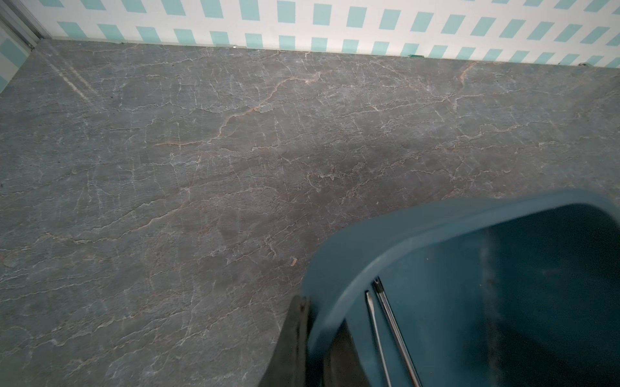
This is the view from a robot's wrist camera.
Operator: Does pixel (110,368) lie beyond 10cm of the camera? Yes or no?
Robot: yes
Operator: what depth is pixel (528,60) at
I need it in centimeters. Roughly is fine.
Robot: 46cm
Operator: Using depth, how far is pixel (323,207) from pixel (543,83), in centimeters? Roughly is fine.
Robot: 49cm
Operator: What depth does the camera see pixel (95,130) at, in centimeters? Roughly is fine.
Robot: 28cm
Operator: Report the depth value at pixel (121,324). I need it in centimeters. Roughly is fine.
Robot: 20cm
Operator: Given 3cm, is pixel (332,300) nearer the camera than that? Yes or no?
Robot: no
